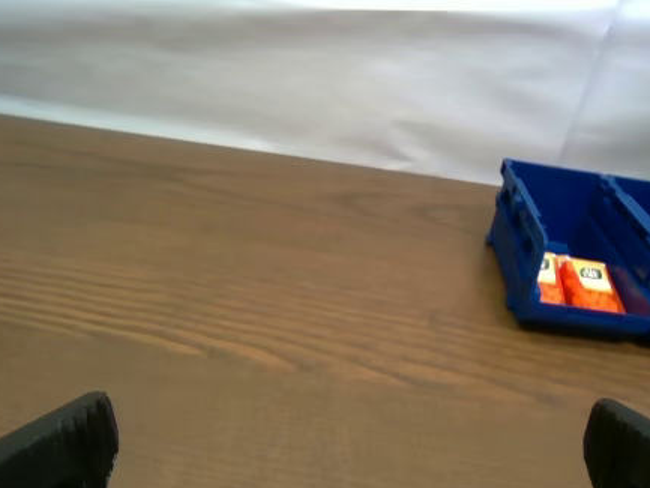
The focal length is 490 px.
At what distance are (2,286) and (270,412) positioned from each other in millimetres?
225

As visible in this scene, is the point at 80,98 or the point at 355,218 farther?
the point at 80,98

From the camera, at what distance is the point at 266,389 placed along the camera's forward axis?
0.304 m

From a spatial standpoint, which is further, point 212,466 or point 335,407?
point 335,407

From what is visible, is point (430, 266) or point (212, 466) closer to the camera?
point (212, 466)

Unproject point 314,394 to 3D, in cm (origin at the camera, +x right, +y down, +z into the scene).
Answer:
(-0.6, 9.4, 30.4)

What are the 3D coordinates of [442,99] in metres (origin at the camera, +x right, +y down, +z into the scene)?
(0.132, -0.161, 0.541)

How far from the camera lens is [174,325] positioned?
0.343 m

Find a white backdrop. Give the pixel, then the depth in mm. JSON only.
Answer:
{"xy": [246, 51], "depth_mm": 552}

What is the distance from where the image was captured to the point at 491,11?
0.488m

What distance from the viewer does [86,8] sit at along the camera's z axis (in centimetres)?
55.8

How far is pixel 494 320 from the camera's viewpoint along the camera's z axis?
1.256 ft

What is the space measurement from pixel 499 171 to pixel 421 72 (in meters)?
0.151

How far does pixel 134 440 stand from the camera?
0.265 metres

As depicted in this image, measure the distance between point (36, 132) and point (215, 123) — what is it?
8.37 inches

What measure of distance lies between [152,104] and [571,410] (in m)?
0.551

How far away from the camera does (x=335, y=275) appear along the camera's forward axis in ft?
1.356

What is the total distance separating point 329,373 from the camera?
1.049 ft
